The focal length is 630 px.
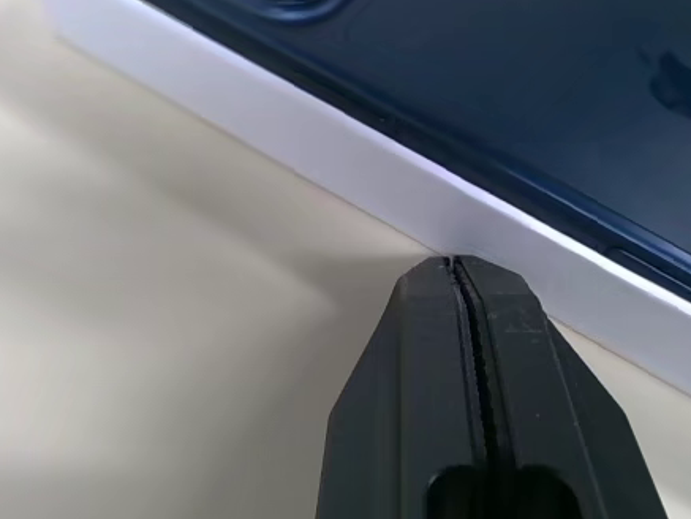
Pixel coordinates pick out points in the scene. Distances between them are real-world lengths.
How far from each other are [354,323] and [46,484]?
1.82 inches

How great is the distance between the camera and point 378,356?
72 millimetres

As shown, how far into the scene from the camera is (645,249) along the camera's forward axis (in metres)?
0.085

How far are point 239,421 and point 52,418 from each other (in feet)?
0.080

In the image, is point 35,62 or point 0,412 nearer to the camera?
point 0,412

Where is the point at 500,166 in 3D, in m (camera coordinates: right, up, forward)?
(0.022, 0.013, 0.087)

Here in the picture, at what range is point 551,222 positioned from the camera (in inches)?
3.44

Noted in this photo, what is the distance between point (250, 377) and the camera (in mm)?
92

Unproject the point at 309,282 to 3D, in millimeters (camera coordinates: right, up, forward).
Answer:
(-6, -4, 102)

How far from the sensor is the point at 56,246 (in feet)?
0.318

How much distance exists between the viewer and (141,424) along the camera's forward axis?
0.088 m

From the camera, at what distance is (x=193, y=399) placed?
0.294ft

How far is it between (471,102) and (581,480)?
56 mm

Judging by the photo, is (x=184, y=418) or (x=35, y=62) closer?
(x=184, y=418)

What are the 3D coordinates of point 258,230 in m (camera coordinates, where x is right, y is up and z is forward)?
(-0.014, 0.005, 0.100)

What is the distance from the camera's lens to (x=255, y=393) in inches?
3.59

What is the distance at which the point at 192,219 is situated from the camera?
0.337ft

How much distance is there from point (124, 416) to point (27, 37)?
0.229 ft
